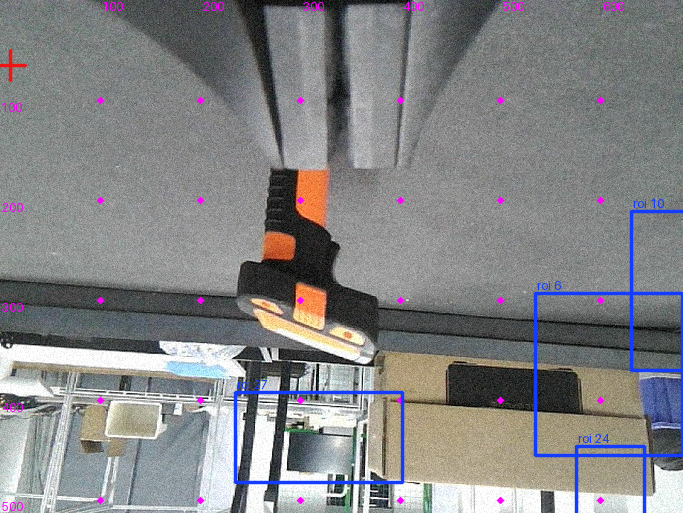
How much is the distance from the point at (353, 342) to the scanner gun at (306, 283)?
47 millimeters.
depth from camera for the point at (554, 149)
426 millimeters.
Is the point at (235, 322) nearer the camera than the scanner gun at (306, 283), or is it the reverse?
The scanner gun at (306, 283).
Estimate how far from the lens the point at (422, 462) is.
904 millimeters.
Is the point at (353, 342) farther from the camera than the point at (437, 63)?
Yes.
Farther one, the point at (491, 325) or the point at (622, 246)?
The point at (491, 325).
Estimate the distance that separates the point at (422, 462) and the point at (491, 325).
270 millimeters.
